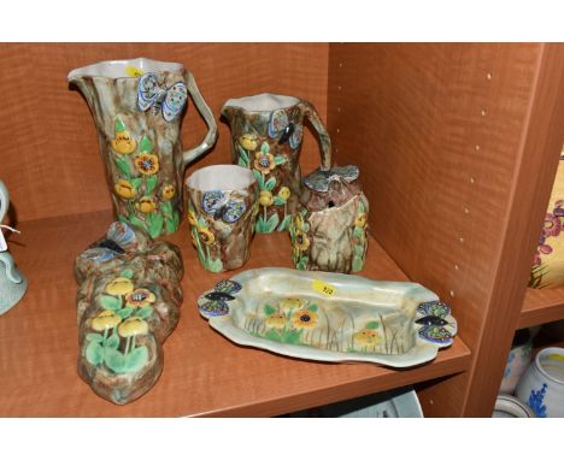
The actual length of the tall ceramic jug located at 144,135 is close to 199mm.
The actual length of the jug rim located at 124,69 is close to 131mm.
Measured from the camera, the blue butterfly motif located at 111,243 is 895mm away.
The straight-line distance between the ceramic jug handle located at 206,118 and the jug rim located at 124,69 is 111mm.
The direct distance between the blue butterfly motif located at 111,243 and the tall ceramic jug located at 144,135 works out to 127mm.
